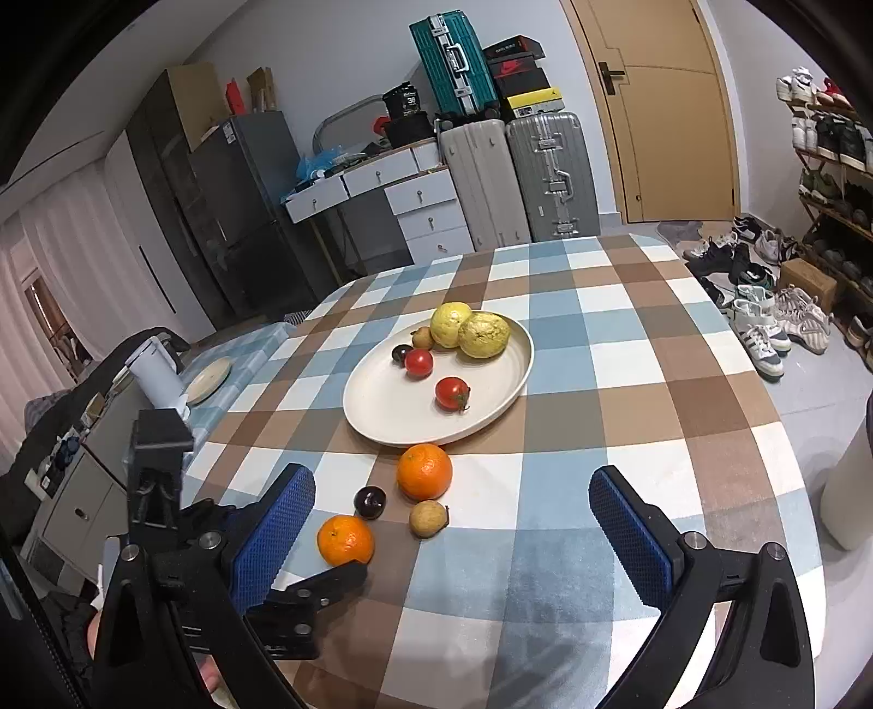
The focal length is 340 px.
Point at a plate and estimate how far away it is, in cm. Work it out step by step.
Position in the image: (382, 415)
Edges: (342, 399), (531, 369)
Apparent size = √((531 − 342)² + (399 − 369)²) = 191 px
Actual size ≈ 21.6 cm
Distance from the camera = focal length × actual size / apparent size = 340 × 21.6 / 191 = 38.5 cm
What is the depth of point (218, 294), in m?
2.820
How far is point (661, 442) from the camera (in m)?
0.243
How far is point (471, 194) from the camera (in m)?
1.695
